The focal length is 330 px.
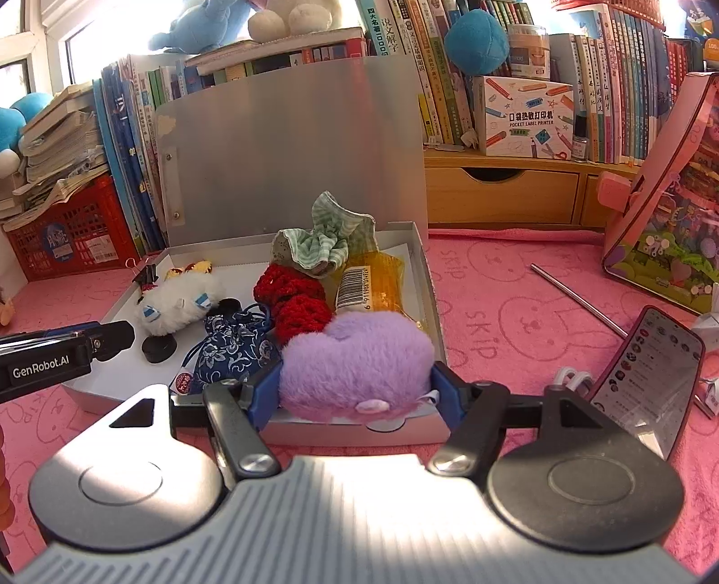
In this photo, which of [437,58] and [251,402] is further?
[437,58]

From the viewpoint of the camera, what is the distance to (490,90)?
300mm

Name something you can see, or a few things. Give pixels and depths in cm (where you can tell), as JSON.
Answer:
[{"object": "phone", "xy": [647, 368]}, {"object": "metal rod", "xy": [580, 301], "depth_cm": 25.7}, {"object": "blue patterned pouch", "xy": [238, 346], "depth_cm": 21.7}, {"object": "purple fluffy toy", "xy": [355, 360], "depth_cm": 12.5}, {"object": "green checked cloth", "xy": [323, 242], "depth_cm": 24.8}, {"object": "open silver box", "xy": [416, 258]}]

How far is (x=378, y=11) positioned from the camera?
0.985 ft

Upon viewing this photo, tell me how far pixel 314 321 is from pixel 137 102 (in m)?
0.37

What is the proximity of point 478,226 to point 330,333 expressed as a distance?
0.975 ft

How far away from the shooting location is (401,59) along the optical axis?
0.29m

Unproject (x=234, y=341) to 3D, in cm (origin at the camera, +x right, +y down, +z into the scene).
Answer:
(-8.6, 3.9, 22.1)

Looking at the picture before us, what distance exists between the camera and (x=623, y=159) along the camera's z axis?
332 millimetres

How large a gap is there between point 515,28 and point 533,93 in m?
0.09

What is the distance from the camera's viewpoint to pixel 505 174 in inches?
13.94

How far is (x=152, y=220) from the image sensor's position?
39.8 centimetres

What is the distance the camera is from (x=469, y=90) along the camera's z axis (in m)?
0.35

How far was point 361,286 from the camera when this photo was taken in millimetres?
229

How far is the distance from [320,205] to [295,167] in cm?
12.0

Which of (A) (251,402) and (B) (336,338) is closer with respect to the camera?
(A) (251,402)

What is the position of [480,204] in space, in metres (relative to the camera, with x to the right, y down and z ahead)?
(0.144, -0.095, 0.365)

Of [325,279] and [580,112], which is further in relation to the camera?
[580,112]
